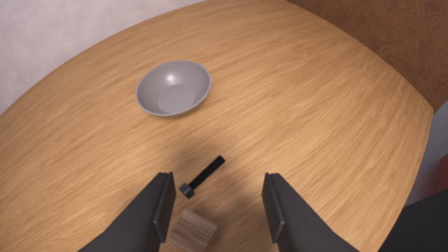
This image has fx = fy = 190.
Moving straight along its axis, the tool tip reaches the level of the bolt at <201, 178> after 115 mm.
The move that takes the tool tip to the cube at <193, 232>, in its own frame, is 27 mm left, 108 mm down and 48 mm forward.
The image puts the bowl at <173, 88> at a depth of 316 mm.
